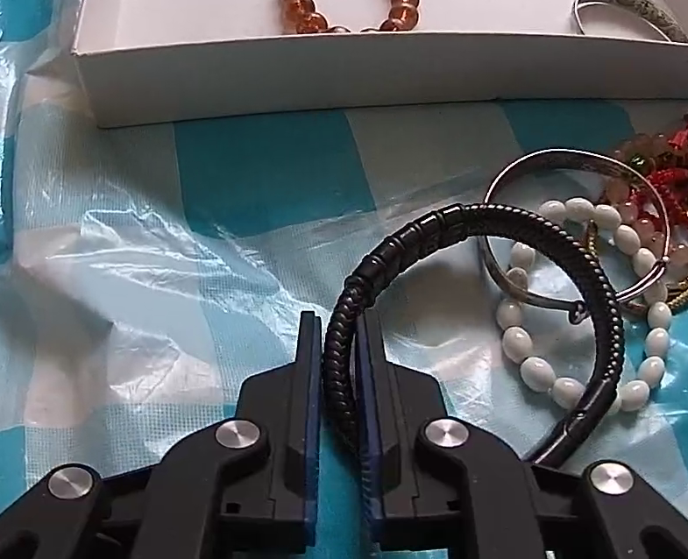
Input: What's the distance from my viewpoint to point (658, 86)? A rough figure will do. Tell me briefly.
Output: The distance from the camera to point (658, 86) is 19 centimetres.
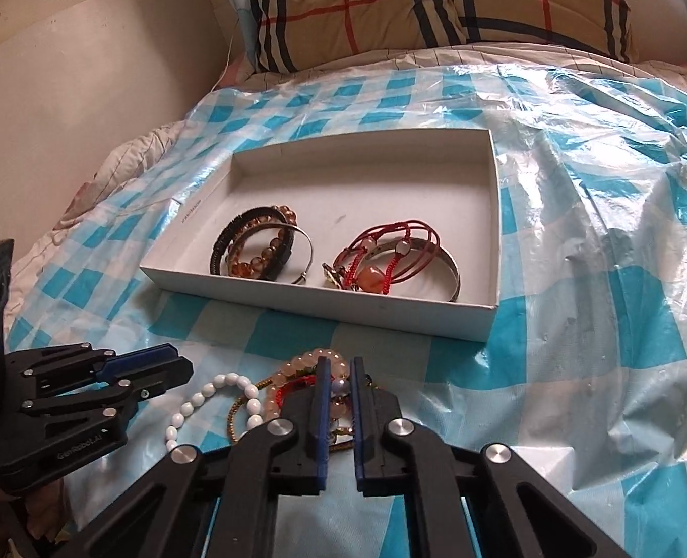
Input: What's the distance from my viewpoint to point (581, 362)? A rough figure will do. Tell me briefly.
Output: The distance from the camera to point (581, 362) is 11 centimetres.
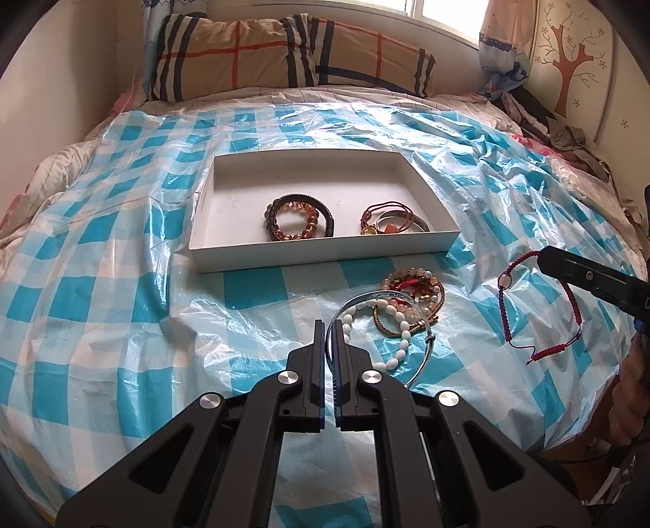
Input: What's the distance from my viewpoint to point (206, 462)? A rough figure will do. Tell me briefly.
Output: The distance from the camera to point (206, 462) is 5 centimetres.
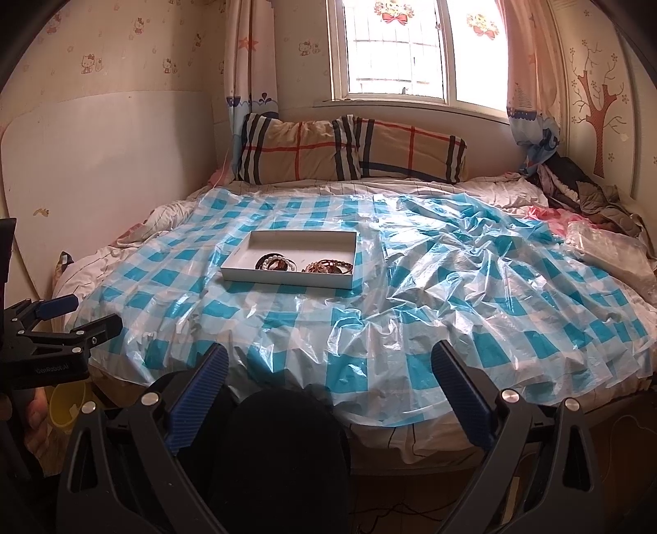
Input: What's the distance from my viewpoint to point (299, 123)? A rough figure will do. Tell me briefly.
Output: The distance from the camera to point (299, 123) is 116 centimetres.
